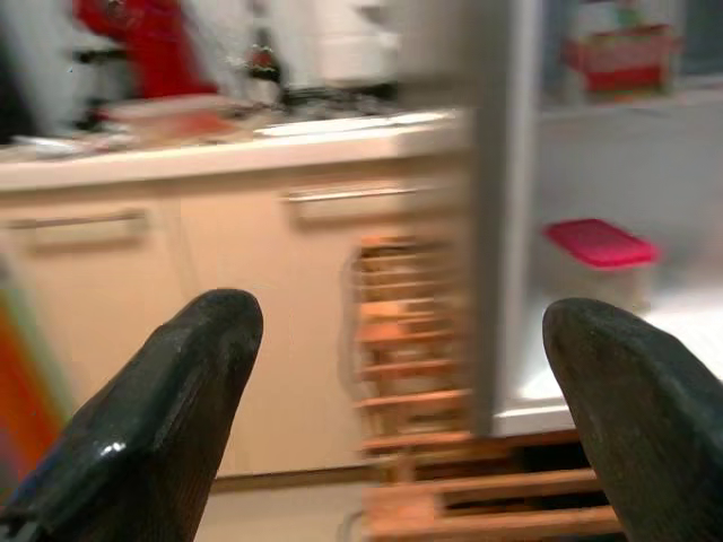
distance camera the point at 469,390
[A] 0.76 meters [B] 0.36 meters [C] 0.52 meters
B
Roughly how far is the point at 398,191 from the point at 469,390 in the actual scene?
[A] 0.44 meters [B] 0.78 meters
A
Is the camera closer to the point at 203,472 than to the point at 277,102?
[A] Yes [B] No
A
